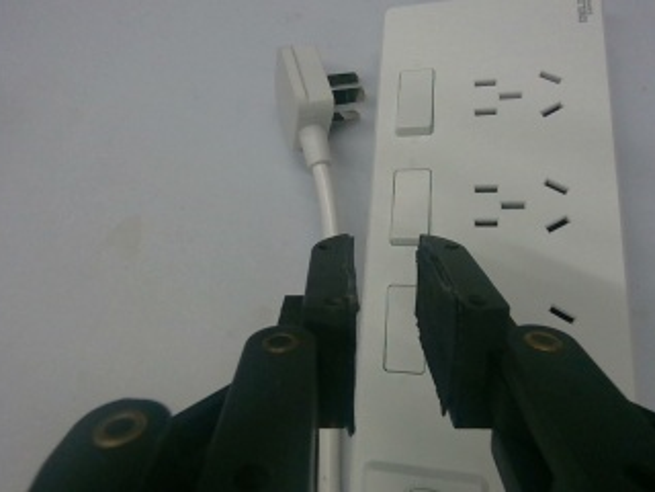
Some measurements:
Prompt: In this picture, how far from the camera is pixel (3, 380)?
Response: approximately 22.9 cm

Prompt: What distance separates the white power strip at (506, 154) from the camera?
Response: approximately 15.9 cm

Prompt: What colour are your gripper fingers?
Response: Black

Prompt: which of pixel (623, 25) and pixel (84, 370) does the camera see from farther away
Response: pixel (84, 370)

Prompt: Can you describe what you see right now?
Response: My two gripper fingers are held over a power strip with switches and sockets, with its plug and cord lying beside it on a pale surface.

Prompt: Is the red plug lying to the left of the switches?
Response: The plug to the left of the switches is white, not red.

